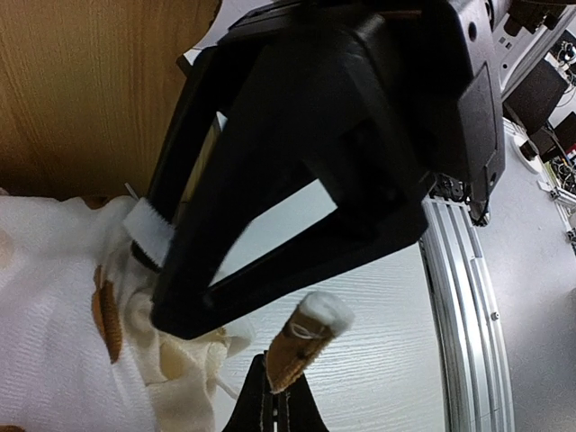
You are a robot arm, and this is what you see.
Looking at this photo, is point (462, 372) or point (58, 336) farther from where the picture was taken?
point (462, 372)

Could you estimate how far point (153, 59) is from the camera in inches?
roughly 4.2in

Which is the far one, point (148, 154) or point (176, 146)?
point (148, 154)

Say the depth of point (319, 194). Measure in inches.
roughly 13.9in

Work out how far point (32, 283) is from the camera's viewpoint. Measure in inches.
roughly 3.1in

